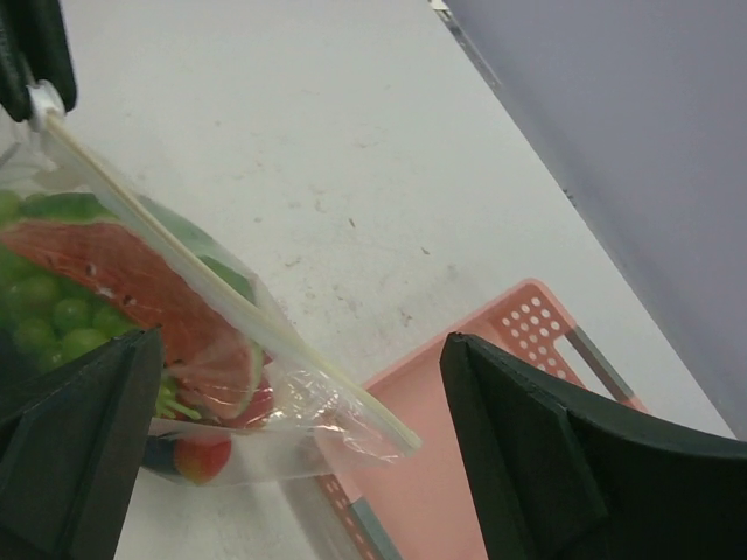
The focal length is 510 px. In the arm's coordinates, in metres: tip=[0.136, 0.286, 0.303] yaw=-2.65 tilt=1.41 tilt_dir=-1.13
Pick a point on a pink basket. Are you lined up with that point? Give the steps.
Pink basket: pixel (403, 504)
Going straight down, the gripper lands at: (224, 448)
Gap right in the picture ≈ 0.179 m
Gap up in the picture ≈ -0.009 m
Picture right, in the arm's axes = (cos(yaw), sin(yaw)) = (cos(-2.65), sin(-2.65)) = (-0.882, -0.472)
Picture up, in the arm's axes = (-sin(yaw), cos(yaw)) = (0.472, -0.882)
Move = gap right × picture right + gap up × picture up = 0.179 × (-0.882, -0.472) + (-0.009) × (0.472, -0.882) = (-0.162, -0.077) m
Target = tip + move = (0.136, 0.286) + (-0.162, -0.077) = (-0.026, 0.209) m
Length of the move = √((-0.162)² + (-0.077)²) = 0.179 m
Lined up (within 0.02 m)? 0.179 ≥ 0.02, so no
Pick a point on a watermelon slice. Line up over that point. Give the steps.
Watermelon slice: pixel (93, 251)
Going straight down, the gripper lands at: (224, 448)
Gap right in the picture ≈ -0.077 m
Gap up in the picture ≈ 0.068 m
Picture right, in the arm's axes = (cos(yaw), sin(yaw)) = (cos(-2.65), sin(-2.65)) = (-0.882, -0.472)
Picture up, in the arm's axes = (-sin(yaw), cos(yaw)) = (0.472, -0.882)
Move = gap right × picture right + gap up × picture up = -0.077 × (-0.882, -0.472) + 0.068 × (0.472, -0.882) = (0.100, -0.024) m
Target = tip + move = (0.136, 0.286) + (0.100, -0.024) = (0.236, 0.262) m
Length of the move = √(0.100² + (-0.024)²) = 0.103 m
Lined up to begin with (within 0.02 m)? 0.103 ≥ 0.02, so no
